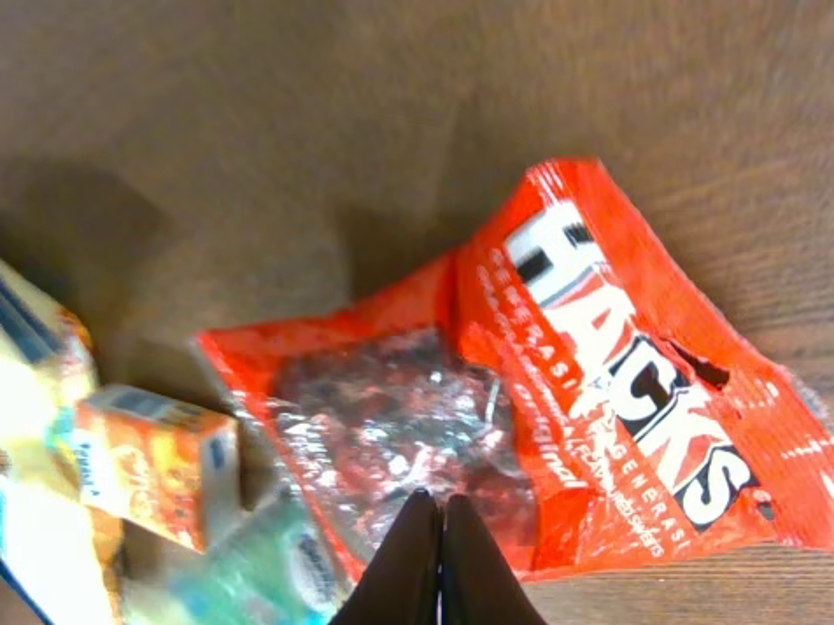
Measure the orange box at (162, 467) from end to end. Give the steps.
True size ≈ 7.6 cm
Opposite edges: (74, 441), (237, 490)
Size in pixels = √((237 - 74)² + (490 - 441)²) = 170 px
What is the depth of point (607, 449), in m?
0.131
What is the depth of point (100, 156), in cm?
24.0
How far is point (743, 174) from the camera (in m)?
0.137
